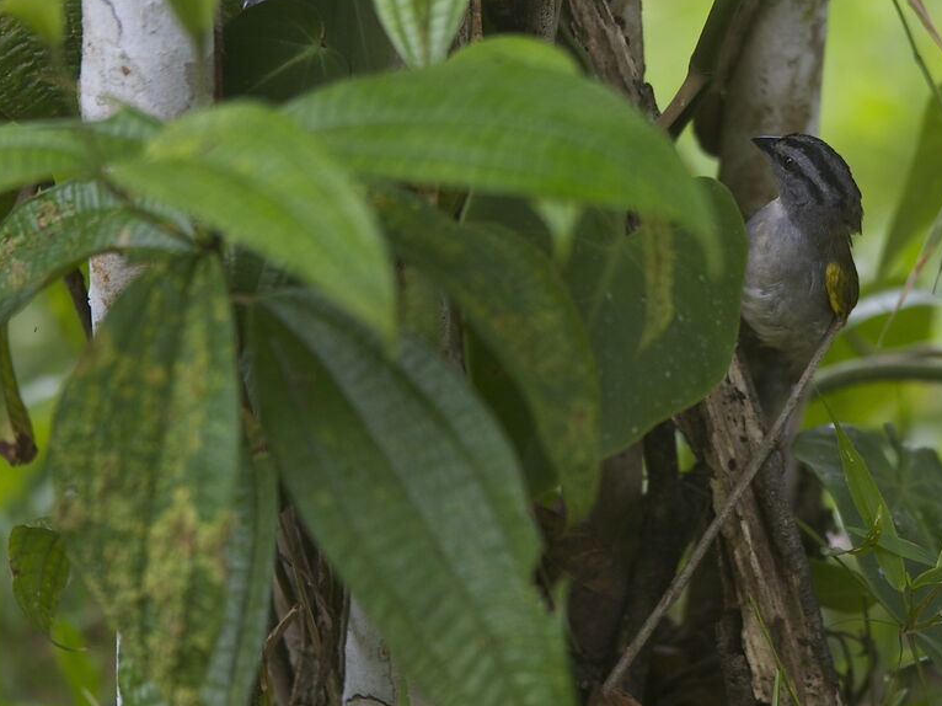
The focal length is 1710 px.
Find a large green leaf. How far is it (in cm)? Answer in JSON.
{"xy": [158, 474], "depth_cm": 45.9}
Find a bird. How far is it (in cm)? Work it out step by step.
Position in the image: (802, 249)
Edge pixels: (792, 369), (812, 138)
Size in the image = √((812 - 792)² + (369 - 138)²) = 232 px
Physical size ≈ 9.8 cm
Distance from the camera = focal length × physical size / size in the image = 1710 × 9.8 / 232 = 72.2 cm
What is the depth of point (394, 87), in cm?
46.1
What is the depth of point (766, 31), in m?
0.756
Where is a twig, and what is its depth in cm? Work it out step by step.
Position in the image: (721, 513)
Edge pixels: (610, 689), (843, 321)
Size in the image = √((843 - 610)² + (689 - 321)²) = 436 px
Physical size ≈ 16.0 cm
Distance from the camera = focal length × physical size / size in the image = 1710 × 16.0 / 436 = 62.8 cm
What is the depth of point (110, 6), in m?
0.553
